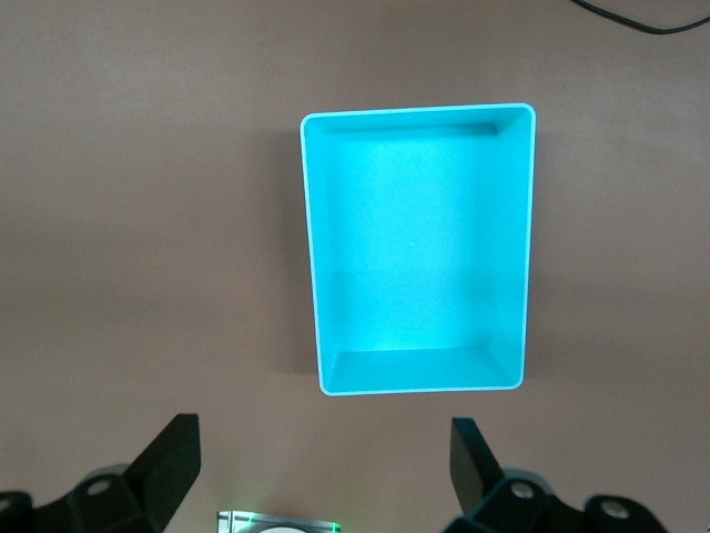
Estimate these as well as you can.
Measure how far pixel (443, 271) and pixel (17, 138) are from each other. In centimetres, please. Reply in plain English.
Approximately 58.1 cm.

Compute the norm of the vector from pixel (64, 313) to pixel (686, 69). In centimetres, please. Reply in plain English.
My estimate is 87.4 cm.

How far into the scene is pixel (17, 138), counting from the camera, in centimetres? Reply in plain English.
54.9 cm, roughly.

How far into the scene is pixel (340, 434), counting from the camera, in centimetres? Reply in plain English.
It's about 64.1 cm away.

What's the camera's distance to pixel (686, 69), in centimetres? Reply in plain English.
Looks like 51.8 cm.

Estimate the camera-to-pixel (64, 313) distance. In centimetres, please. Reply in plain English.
Maybe 60.3 cm.

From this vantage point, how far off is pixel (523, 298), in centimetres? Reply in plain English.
Its depth is about 47.9 cm.

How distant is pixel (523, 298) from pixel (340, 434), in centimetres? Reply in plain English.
Close to 34.3 cm.

